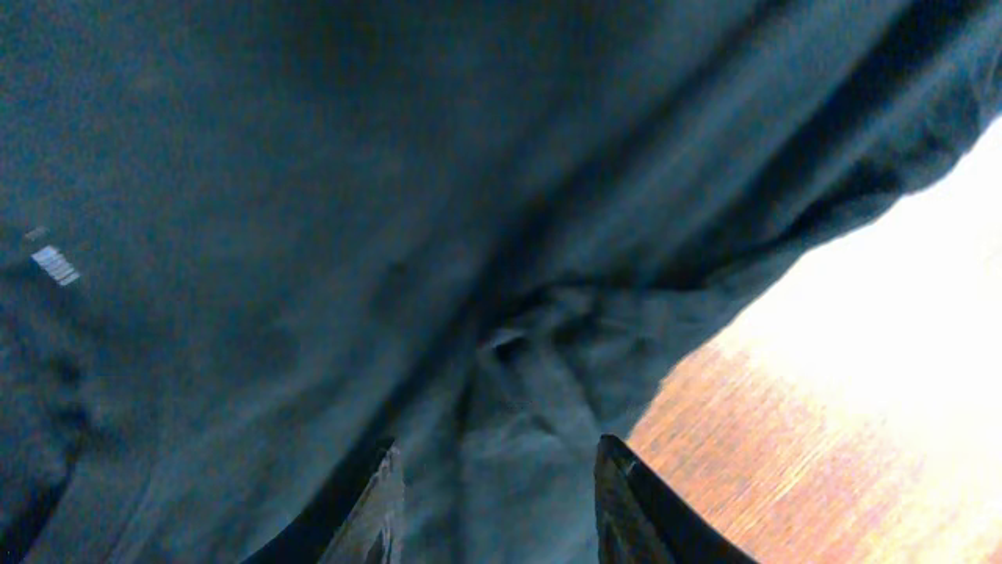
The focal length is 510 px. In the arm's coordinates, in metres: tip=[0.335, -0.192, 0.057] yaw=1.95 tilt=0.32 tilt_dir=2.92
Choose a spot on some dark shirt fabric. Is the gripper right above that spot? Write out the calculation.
Dark shirt fabric: pixel (409, 213)
Spot straight below the gripper: (460, 348)
Offset right in the image ≈ -0.014 m
Offset up in the image ≈ 0.042 m
Image right, in the arm's axes = (cos(yaw), sin(yaw)) = (cos(1.95), sin(1.95)) = (-0.370, 0.929)
Image up, in the arm's axes = (-sin(yaw), cos(yaw)) = (-0.929, -0.370)
Move = offset right * image right + offset up * image up = -0.014 * (-0.370, 0.929) + 0.042 * (-0.929, -0.370) = (-0.034, -0.029) m
Target = tip + move = (0.335, -0.192) + (-0.034, -0.029) = (0.301, -0.221) m
Length of the move = sqrt((-0.034)^2 + (-0.029)^2) = 0.045 m
Lined up (within 0.02 m)? 0.045 >= 0.02, so no
